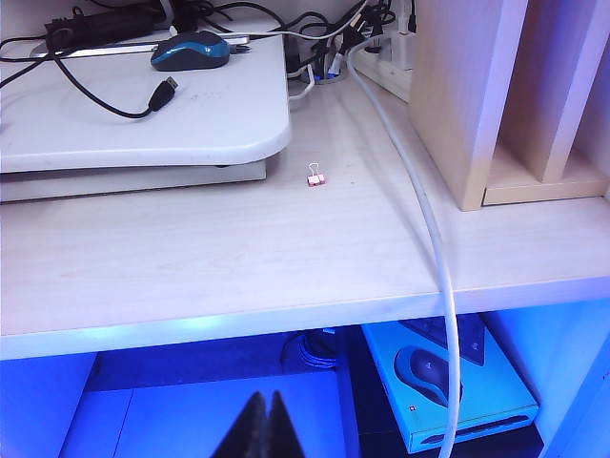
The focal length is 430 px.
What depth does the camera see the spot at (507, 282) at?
30.2 centimetres
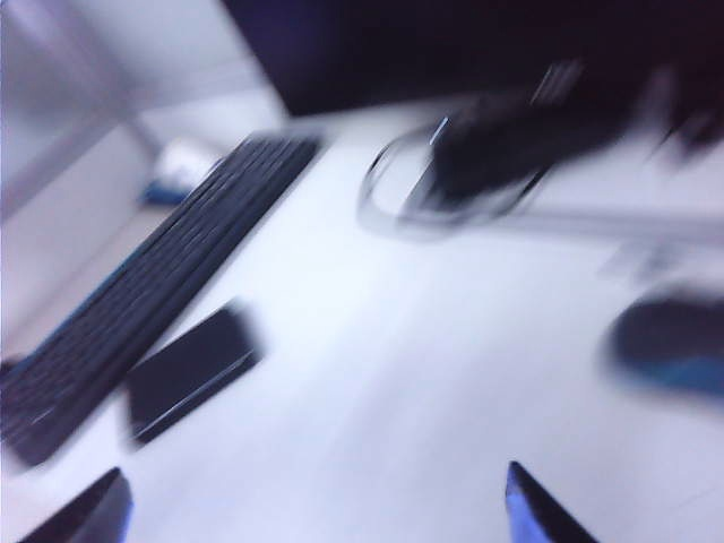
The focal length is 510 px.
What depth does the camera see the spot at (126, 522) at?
9.2 centimetres
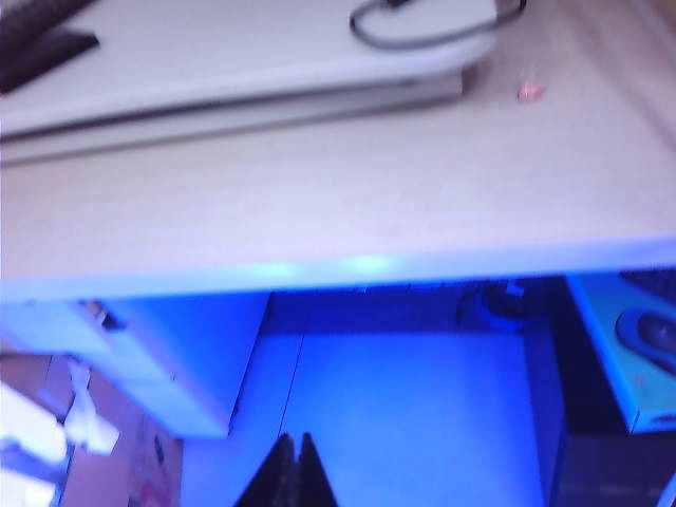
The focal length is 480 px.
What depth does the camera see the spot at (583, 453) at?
51.0 centimetres
